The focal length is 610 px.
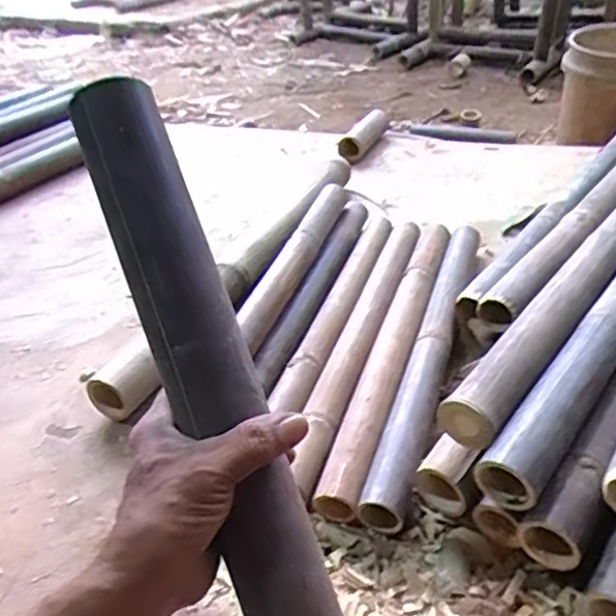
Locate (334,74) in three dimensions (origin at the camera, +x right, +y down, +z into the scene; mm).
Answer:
(116, -1023, 2657)

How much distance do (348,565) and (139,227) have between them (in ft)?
1.512

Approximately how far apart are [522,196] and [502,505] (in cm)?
91.9

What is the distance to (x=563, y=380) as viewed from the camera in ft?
2.176

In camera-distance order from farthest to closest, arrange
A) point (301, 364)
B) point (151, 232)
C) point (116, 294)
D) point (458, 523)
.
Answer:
point (116, 294)
point (301, 364)
point (458, 523)
point (151, 232)

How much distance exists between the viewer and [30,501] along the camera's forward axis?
775 millimetres

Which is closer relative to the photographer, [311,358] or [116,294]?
[311,358]

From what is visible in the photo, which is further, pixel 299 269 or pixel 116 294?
pixel 116 294

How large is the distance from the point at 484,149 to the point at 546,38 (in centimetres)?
116.6

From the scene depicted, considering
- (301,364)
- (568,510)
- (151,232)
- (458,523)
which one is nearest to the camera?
(151,232)

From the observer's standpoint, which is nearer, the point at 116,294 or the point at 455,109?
the point at 116,294

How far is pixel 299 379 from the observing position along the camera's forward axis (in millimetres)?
855

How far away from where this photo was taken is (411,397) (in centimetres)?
80.0

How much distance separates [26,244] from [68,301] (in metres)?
0.318

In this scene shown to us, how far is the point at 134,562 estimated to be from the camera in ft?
1.029

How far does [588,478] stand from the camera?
615 mm

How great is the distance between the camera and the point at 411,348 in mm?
885

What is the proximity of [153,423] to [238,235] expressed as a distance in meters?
0.967

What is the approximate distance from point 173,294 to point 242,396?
0.255 feet

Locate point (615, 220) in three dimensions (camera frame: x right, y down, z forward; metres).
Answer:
(0.486, -0.138, 0.957)

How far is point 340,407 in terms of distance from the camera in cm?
80.7

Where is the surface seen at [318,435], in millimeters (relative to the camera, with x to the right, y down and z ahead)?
(13, 158, 751)

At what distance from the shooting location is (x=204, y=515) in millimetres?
330
